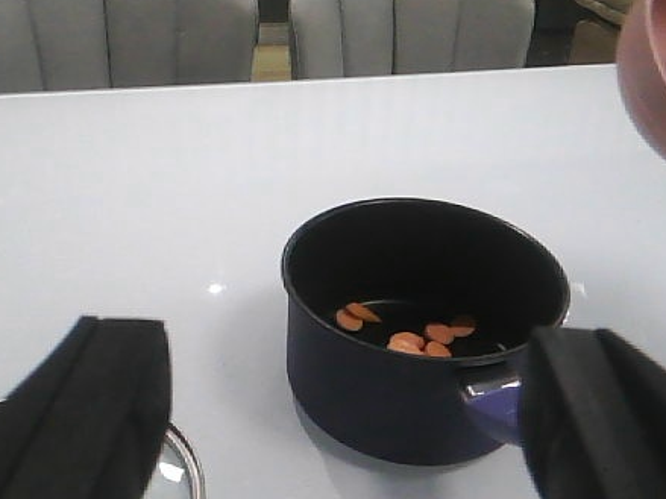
Roughly how far is the surface at (220, 5) from the surface at (106, 323) in the actual scene?
119.8 cm

Can you tell if the surface at (32, 493) is closer to the camera than the surface at (637, 109)? Yes or no?
Yes

Guess how far the surface at (106, 323) is from the lens.
10.4 cm

Let me know the depth of the surface at (322, 153).
76.3 cm

Is it the surface at (528, 440) or the surface at (586, 288) that's closer to the camera?
The surface at (528, 440)

What's the distance from my viewpoint to the surface at (220, 5)?
121.7 cm

Length of the straight line joining the surface at (528, 440) and the surface at (32, 493)?
6.3 cm

Could you tell me how far apart the surface at (586, 288) and the surface at (637, 109) really are?
22.8 cm

